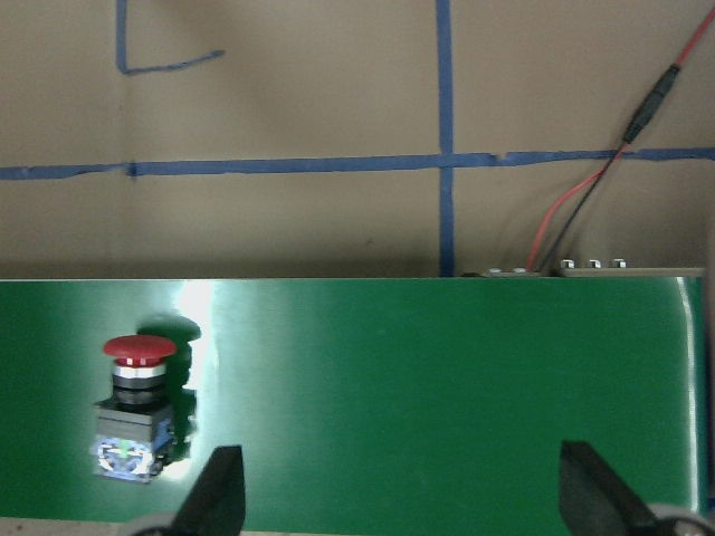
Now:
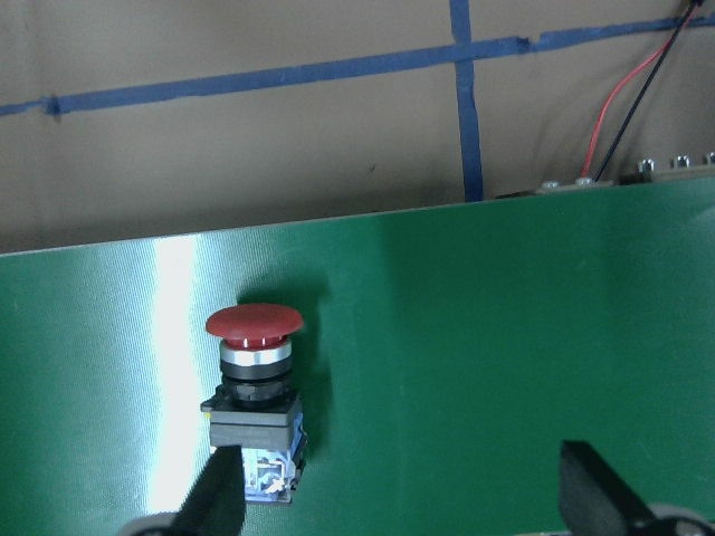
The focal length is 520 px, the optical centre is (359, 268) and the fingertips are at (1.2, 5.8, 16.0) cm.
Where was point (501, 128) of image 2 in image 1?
[471, 221]
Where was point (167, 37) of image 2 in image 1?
[223, 127]
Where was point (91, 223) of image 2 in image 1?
[147, 261]
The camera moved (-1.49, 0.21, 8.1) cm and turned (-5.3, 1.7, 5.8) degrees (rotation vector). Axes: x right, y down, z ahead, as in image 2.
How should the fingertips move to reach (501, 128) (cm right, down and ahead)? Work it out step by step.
Match in image 1: (471, 221)
Lens distortion: small
With the camera's turn undone = (471, 221) rotated by (5.3, -1.7, -5.8) degrees = (449, 162)
Shift in x = 449 - 501 = -52 px
Pixels from centre = 449 - 359 = 90 px
Depth = (focal length * move right - pixels from centre * move ahead) / shift = (520 * (-1.49) - 90 * 8.1) / (-52) = (-774.8 - 729) / (-52) = -1503.8 / (-52) = 28.9 cm
Right of the camera = (x - centre x) * depth / focal length = (501 - 359) * 28.9 / 520 = 7.9 cm
Down from the camera = (y - centre y) * depth / focal length = (128 - 268) * 28.9 / 520 = -7.8 cm
Offset = (right, down, depth) - fingertips = (7.9, -7.8, 28.9) - (1.2, 5.8, 16.0) = (6.7, -13.6, 12.9) cm
Would the fingertips close on that exact spot? no
